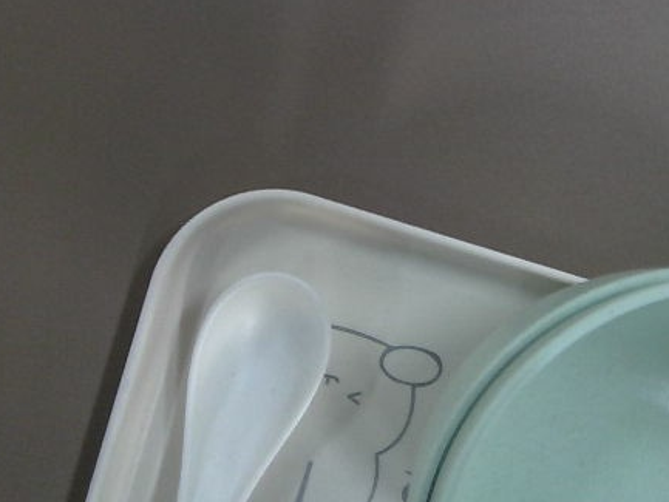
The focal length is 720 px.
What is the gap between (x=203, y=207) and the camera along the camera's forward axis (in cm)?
21.1

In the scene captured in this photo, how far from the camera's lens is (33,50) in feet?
0.660

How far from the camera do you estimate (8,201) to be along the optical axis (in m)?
0.207

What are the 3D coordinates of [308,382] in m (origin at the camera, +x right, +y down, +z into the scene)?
(-0.007, 0.036, 0.203)

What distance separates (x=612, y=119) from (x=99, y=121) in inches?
5.99

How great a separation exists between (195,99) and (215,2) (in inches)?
1.10

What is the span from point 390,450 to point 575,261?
0.082m

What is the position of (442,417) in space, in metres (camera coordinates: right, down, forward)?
(0.029, 0.044, 0.192)

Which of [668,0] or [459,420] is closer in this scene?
[459,420]

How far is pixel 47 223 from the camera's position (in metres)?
0.209

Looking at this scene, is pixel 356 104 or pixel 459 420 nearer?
pixel 459 420

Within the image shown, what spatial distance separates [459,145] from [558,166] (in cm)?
3.2

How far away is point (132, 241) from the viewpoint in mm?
211

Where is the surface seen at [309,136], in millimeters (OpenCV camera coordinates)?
(-7, -34, 210)

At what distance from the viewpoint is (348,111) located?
0.687 feet

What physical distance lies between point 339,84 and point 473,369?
90 mm

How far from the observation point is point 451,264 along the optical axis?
214 mm

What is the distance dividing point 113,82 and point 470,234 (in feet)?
0.369

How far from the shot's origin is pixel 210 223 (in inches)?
7.88

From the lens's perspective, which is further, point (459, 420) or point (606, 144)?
point (606, 144)

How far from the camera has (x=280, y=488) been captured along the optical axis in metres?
0.222
